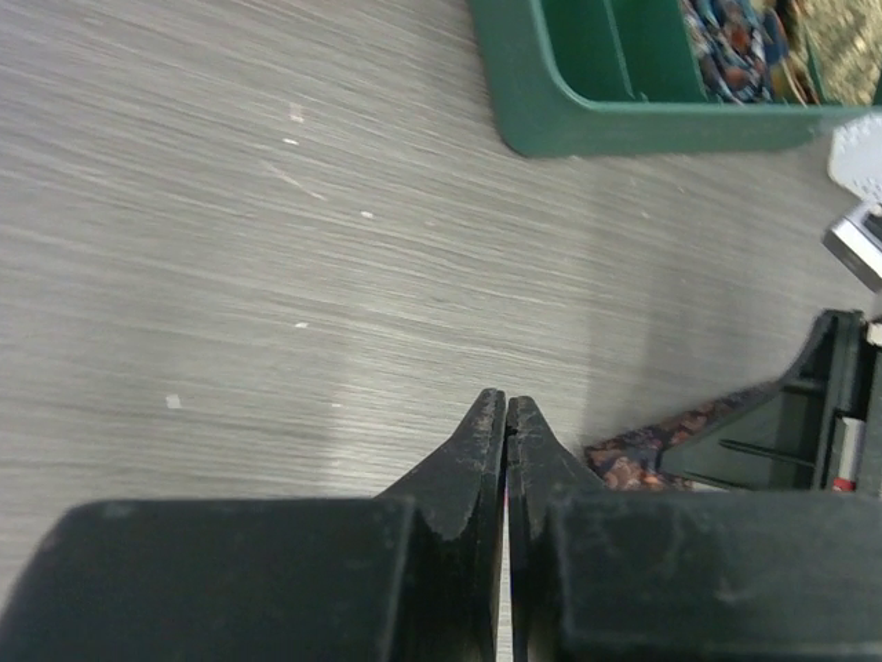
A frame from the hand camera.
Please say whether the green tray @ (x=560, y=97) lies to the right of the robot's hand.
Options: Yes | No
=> Yes
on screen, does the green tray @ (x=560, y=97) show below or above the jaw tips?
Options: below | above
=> above
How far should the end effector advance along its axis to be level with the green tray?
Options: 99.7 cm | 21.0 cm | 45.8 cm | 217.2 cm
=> 21.0 cm
